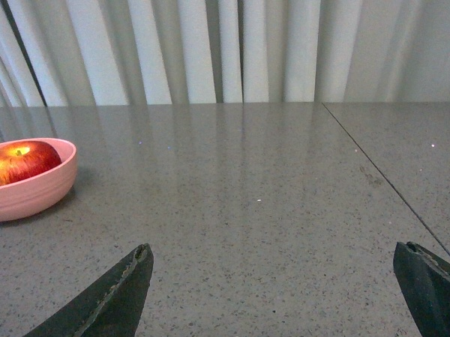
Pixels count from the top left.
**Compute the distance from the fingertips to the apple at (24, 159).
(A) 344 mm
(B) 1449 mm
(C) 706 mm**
A

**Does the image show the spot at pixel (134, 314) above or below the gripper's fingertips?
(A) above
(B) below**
B

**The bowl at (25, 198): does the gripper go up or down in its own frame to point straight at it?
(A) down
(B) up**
A

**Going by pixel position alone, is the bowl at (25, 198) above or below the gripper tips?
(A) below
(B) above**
B

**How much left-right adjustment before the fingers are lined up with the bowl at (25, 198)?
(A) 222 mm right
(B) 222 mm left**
B

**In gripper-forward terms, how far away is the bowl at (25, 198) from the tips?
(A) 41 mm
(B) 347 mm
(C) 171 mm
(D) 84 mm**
C

